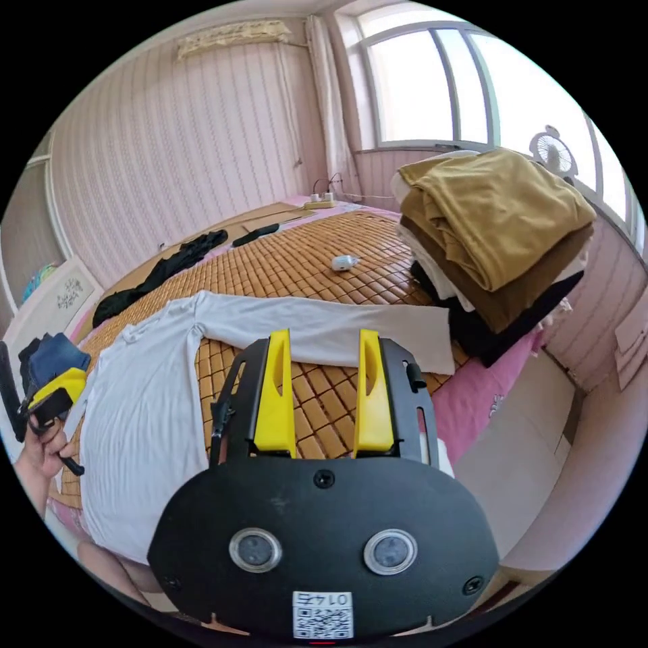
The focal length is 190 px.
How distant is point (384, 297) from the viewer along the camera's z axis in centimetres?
38.8

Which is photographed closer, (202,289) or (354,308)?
(354,308)

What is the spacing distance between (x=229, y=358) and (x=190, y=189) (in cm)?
181.3

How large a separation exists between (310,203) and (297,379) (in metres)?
1.132

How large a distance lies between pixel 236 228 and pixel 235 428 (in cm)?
131.1

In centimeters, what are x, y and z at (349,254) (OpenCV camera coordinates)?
(7.2, -22.5, 54.2)

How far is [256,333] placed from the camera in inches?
14.04

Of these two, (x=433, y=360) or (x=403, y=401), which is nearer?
(x=403, y=401)

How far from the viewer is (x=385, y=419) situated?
65 millimetres

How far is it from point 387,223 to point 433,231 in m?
0.600

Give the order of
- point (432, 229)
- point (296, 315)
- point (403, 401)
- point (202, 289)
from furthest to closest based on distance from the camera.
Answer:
point (202, 289), point (296, 315), point (432, 229), point (403, 401)

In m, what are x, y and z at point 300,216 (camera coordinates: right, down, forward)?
(-0.144, -0.639, 0.957)

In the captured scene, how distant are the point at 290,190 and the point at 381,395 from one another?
83.20 inches

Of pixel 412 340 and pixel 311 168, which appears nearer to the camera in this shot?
pixel 412 340

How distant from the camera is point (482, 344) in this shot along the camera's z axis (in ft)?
0.796

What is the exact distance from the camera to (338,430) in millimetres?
227

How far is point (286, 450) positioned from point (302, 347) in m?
0.268

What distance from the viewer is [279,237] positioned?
2.455 feet

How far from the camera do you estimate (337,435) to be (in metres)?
0.223

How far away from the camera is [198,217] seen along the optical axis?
1.321m

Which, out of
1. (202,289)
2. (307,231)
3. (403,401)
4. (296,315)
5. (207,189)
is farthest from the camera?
(207,189)

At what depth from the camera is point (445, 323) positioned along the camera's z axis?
0.954 ft

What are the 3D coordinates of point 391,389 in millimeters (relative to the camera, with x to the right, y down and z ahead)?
(28, 26, 76)
